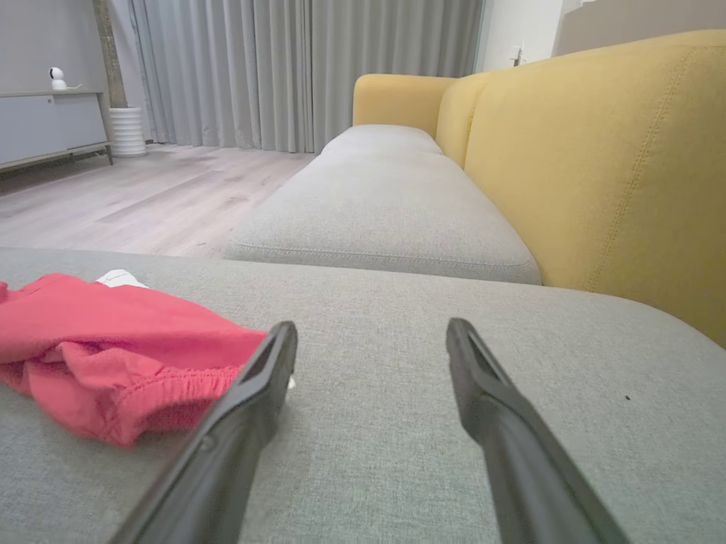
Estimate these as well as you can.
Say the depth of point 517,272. 0.61 metres.
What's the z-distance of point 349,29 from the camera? 3.36 metres.
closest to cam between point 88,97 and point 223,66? Point 88,97.
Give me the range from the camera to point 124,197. 2.06 metres.
